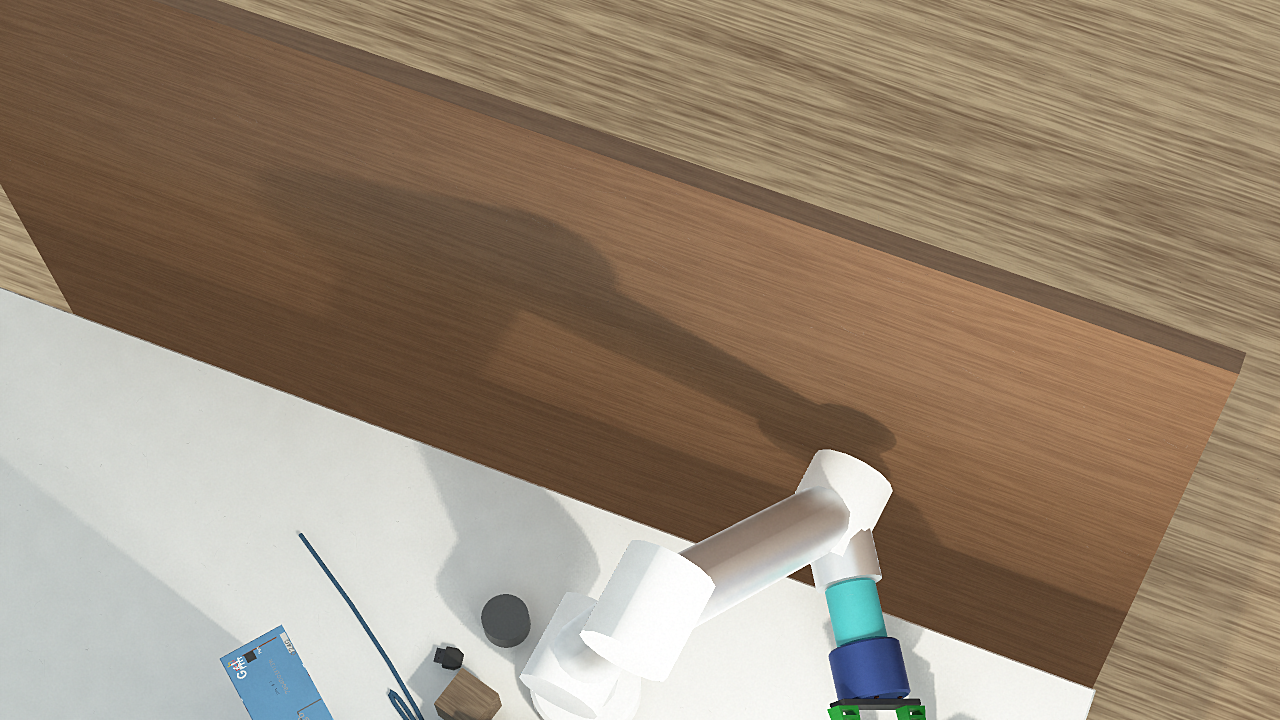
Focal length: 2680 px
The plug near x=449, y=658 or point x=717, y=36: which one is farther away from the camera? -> That's point x=717, y=36.
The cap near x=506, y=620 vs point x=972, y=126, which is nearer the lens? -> Looks like the cap near x=506, y=620.
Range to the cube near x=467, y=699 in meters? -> Somewhere near 2.52 m.
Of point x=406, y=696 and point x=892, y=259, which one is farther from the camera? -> Point x=406, y=696, by depth.
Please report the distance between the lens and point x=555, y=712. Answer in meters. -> The camera is 2.52 m from point x=555, y=712.
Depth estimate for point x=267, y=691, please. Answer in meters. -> Depth: 2.29 m.
